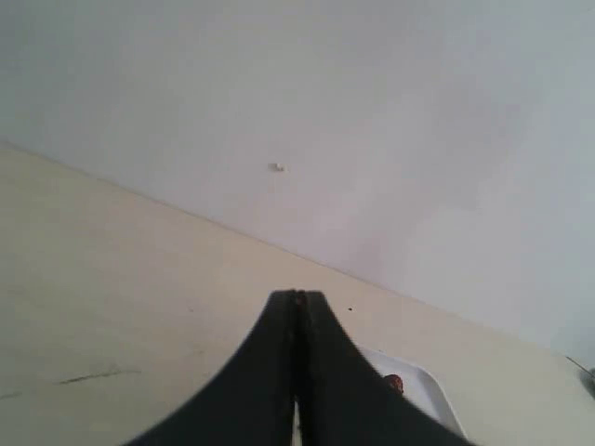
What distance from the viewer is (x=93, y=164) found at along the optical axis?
2.135 ft

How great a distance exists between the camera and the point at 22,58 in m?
0.58

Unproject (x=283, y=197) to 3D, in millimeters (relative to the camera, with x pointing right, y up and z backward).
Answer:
(-20, 7, -711)

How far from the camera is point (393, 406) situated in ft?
0.22

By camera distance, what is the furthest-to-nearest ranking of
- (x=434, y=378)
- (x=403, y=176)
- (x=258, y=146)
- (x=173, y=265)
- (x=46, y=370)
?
1. (x=403, y=176)
2. (x=258, y=146)
3. (x=434, y=378)
4. (x=173, y=265)
5. (x=46, y=370)

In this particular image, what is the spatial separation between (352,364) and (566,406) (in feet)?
2.76

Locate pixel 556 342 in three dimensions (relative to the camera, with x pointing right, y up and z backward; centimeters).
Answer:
(52.5, -28.3, -93.2)

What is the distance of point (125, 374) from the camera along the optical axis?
38.1 cm

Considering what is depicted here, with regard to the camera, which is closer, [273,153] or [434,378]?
[434,378]

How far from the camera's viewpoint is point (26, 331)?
0.37 metres

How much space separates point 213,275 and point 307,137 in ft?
0.80

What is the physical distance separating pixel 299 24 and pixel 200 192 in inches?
10.99

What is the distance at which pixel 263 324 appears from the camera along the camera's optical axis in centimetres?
9.6

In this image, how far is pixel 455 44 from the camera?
2.100ft

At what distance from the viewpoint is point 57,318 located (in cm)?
40.0

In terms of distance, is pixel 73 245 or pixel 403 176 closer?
pixel 73 245

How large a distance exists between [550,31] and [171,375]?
0.66m

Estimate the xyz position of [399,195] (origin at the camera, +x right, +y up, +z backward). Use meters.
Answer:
(0.167, 0.011, -0.736)

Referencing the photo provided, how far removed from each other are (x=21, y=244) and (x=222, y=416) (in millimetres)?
476

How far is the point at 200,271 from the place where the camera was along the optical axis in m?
0.57

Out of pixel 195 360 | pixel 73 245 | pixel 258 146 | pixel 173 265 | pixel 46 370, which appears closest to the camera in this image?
pixel 46 370

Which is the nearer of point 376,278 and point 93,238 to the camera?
point 93,238

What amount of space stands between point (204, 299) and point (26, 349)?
0.644 ft
